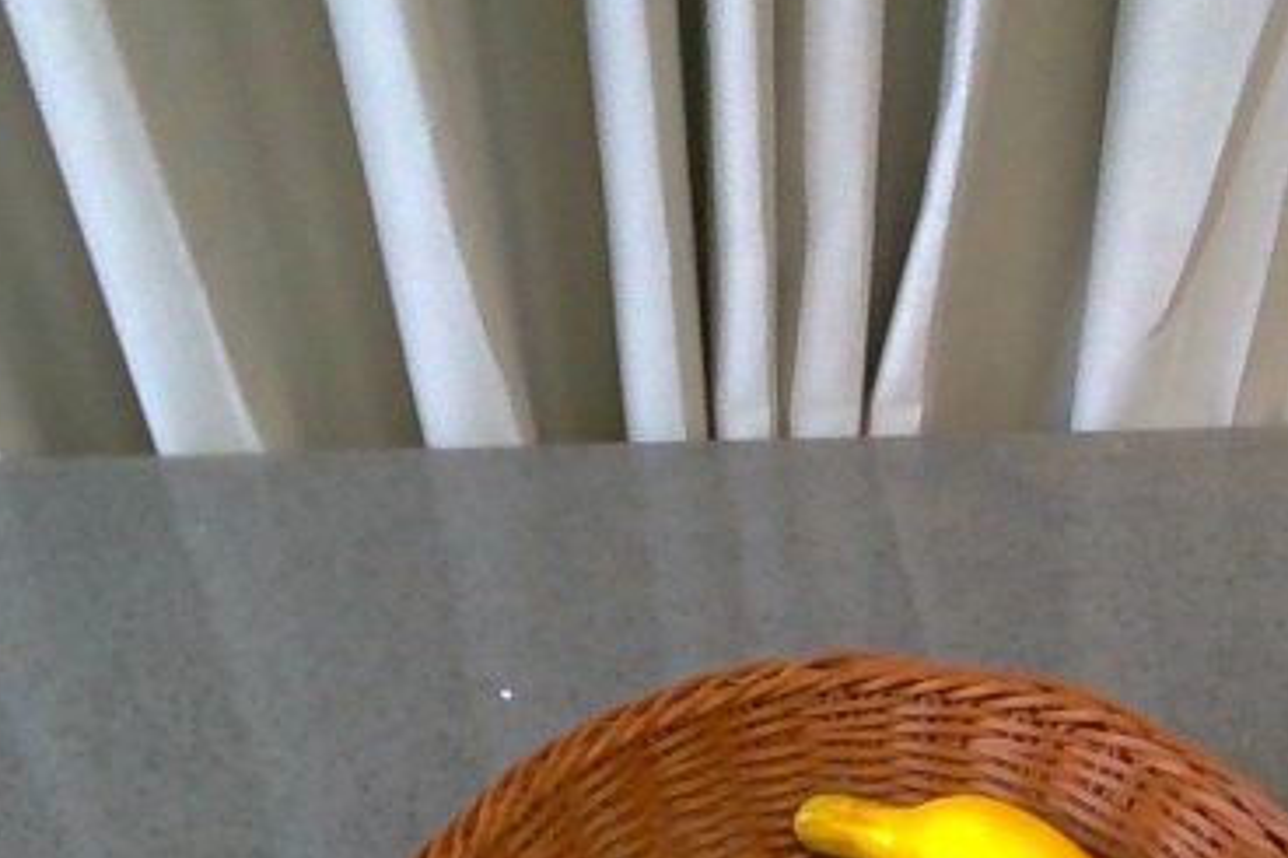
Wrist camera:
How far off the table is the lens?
The lens's height over the table is 30.4 cm.
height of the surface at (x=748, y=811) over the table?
The surface at (x=748, y=811) is 3.6 cm above the table.
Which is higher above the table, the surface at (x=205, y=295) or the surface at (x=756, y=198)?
Of the surface at (x=205, y=295) and the surface at (x=756, y=198), the surface at (x=756, y=198) is higher.
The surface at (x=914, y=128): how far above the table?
Measured up from the table, the surface at (x=914, y=128) is at 14.7 cm.
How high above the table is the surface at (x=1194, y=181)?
The surface at (x=1194, y=181) is 13.2 cm above the table.
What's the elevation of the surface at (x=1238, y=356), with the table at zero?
Measured up from the table, the surface at (x=1238, y=356) is at 4.6 cm.
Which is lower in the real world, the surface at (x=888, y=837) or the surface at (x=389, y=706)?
The one that's lower is the surface at (x=389, y=706).
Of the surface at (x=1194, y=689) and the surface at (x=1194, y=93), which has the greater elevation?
The one that's higher is the surface at (x=1194, y=93).
